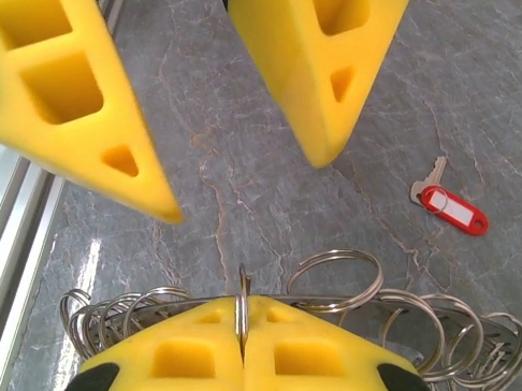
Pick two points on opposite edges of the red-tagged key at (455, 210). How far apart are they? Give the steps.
Real size ~ 4.9 cm
Edges: (423, 192), (486, 229)
Apparent size = sqrt((486 - 423)**2 + (229 - 192)**2) = 73 px
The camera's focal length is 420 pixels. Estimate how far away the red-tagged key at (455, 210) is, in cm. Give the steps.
Depth = focal length * real size / apparent size = 420 * 4.9 / 73 = 28.2 cm
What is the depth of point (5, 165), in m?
0.312
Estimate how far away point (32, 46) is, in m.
0.067
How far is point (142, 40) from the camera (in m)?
0.399
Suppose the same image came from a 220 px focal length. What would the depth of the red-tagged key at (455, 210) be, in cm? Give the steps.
Depth = focal length * real size / apparent size = 220 * 4.9 / 73 = 14.8 cm
